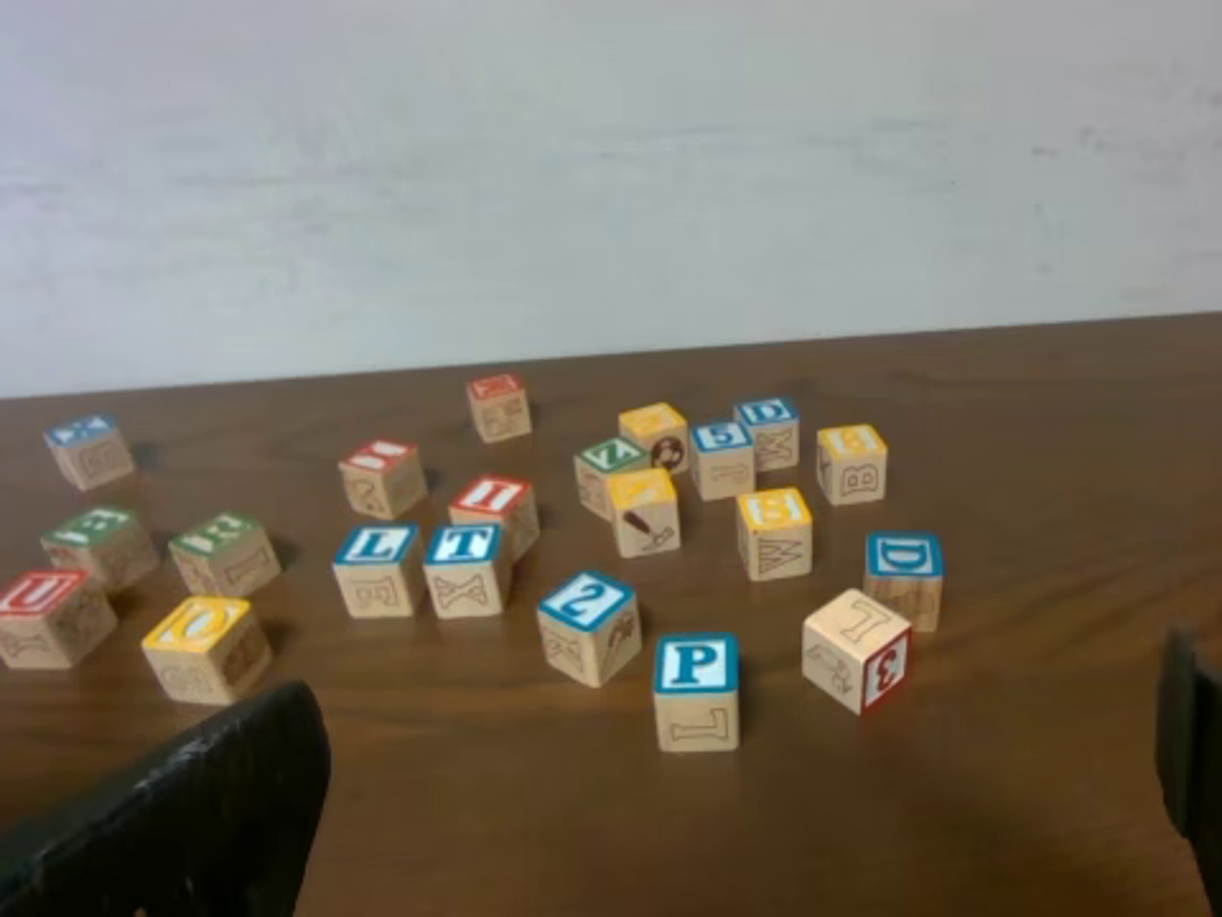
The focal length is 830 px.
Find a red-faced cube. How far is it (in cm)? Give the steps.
Location: (44, 620)
Endpoints: (18, 582), (78, 658)
Size in pixels = √((78 - 18)² + (658 - 582)²) = 97 px
True size ≈ 4.1 cm
Depth = focal length × true size / size in pixels = 830 × 4.1 / 97 = 35.1 cm
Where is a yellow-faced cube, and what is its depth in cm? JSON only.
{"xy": [210, 653], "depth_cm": 31.3}
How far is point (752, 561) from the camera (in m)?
0.38
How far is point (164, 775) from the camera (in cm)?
7.1
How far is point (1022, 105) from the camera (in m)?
0.56
